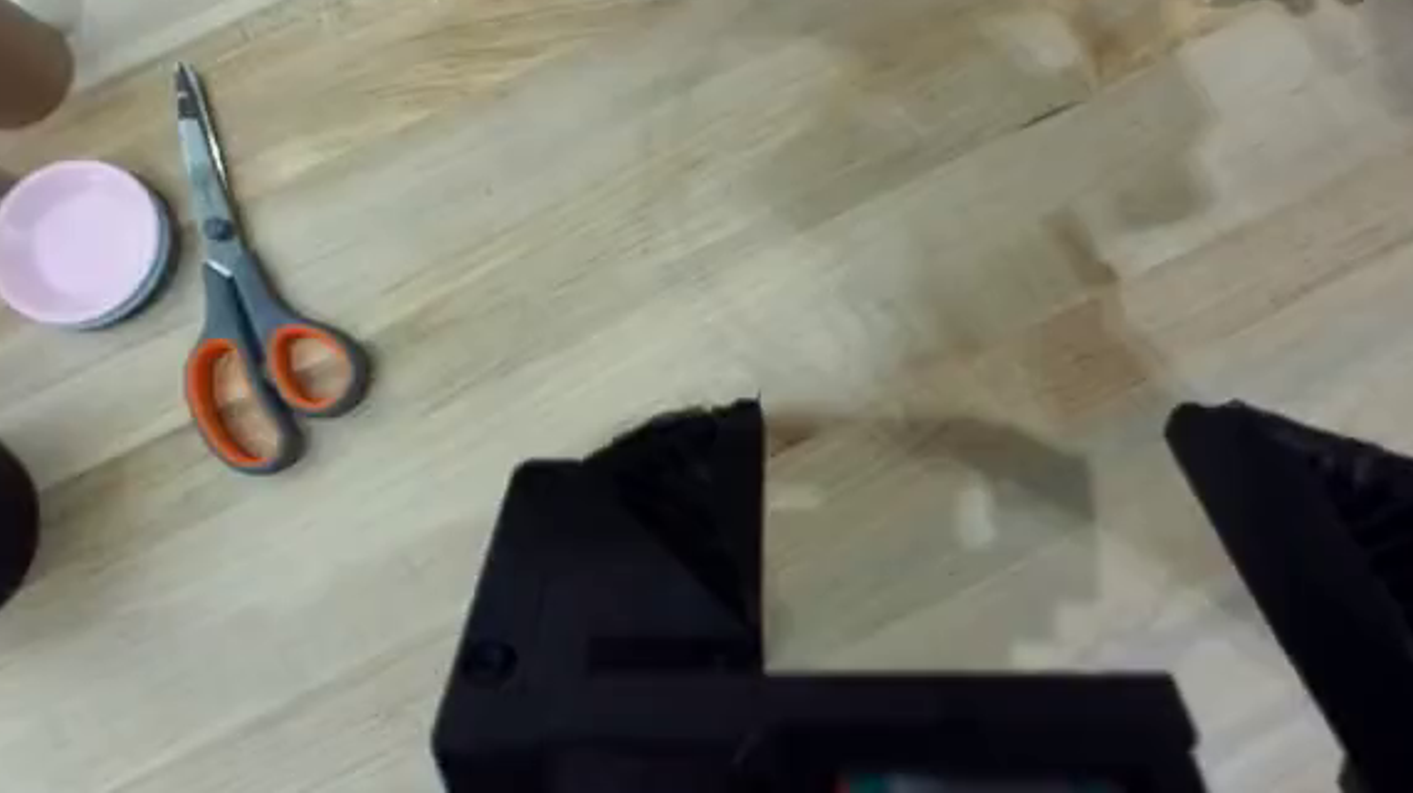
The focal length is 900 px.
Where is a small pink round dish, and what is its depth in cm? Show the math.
Location: (77, 243)
Endpoints: (80, 161), (80, 327)
Apparent size = 327 − 161 = 166 px
Physical size ≈ 8.0 cm
Depth = focal length × physical size / apparent size = 900 × 8.0 / 166 = 43.4 cm
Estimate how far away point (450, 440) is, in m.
0.42
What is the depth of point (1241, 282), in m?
0.43
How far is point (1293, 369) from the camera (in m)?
0.42
